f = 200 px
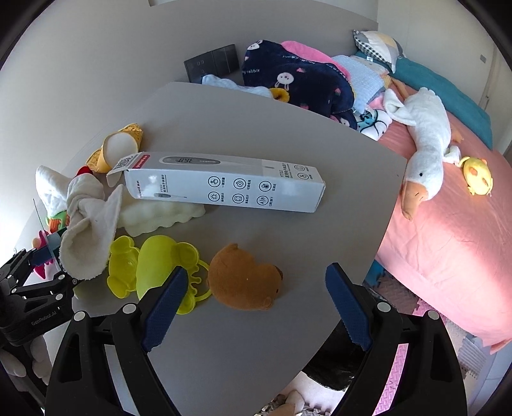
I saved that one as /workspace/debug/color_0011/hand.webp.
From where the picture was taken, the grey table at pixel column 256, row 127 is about 21.7 cm away.
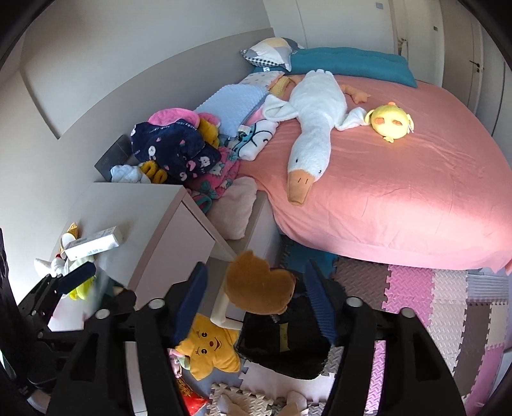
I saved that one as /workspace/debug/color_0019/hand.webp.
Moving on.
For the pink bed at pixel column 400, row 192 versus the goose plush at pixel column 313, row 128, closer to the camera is the pink bed.
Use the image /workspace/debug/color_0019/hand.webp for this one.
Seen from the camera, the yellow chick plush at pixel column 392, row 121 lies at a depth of 59.3 cm.
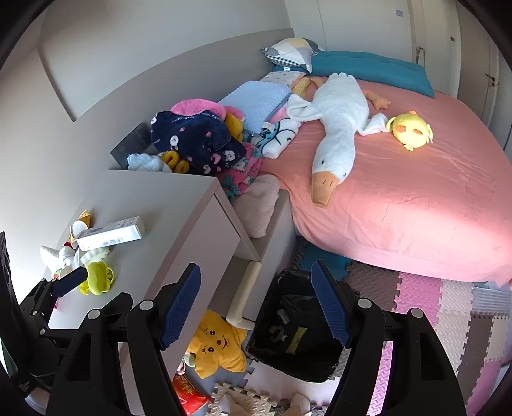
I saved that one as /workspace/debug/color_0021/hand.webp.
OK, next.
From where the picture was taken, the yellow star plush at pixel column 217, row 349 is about 70.1 cm away.
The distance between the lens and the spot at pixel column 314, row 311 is 76.1 cm.
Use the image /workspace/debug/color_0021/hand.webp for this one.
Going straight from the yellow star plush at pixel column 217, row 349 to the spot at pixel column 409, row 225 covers 90.3 cm.
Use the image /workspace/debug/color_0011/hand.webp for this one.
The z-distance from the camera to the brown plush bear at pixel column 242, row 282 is 10.7 cm.
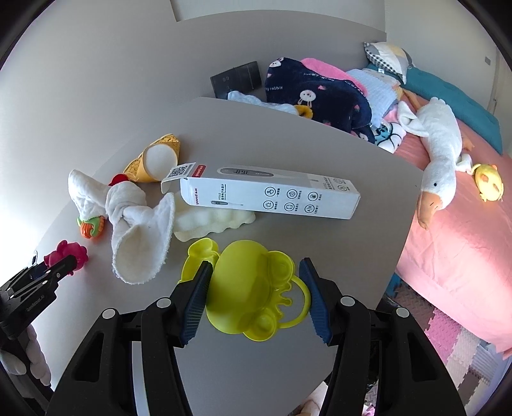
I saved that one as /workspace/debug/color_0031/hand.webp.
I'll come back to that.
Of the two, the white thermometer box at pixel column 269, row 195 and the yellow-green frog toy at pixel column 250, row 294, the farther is the white thermometer box.
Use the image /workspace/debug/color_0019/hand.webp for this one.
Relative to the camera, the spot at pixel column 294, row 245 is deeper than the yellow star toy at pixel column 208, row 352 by 32.1 cm.
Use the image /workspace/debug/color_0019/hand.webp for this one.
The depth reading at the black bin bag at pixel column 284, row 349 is 68.9 cm.
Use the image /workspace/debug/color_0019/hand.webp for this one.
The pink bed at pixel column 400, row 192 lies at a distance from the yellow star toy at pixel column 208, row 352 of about 98.6 cm.
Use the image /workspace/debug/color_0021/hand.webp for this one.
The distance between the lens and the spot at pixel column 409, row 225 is 53.0 cm.
